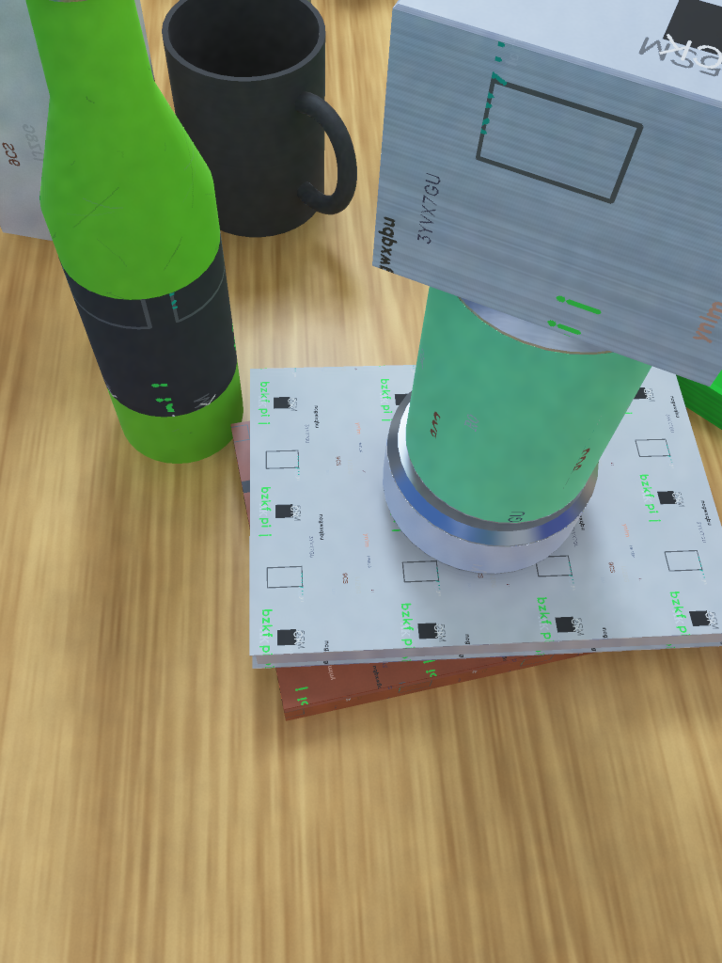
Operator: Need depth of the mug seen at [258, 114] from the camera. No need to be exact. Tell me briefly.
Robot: Roughly 41 centimeters from the viewpoint.
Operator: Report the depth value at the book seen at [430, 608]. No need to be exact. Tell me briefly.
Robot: It's 34 centimeters away.
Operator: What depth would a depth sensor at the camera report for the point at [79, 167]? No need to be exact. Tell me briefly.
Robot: I'd estimate 26 centimeters.
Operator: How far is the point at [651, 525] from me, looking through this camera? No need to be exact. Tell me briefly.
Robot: That's 36 centimeters.
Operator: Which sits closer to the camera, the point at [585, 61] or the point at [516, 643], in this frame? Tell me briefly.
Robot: It's the point at [585, 61].
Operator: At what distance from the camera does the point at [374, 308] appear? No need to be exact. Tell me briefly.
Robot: Its depth is about 45 centimeters.
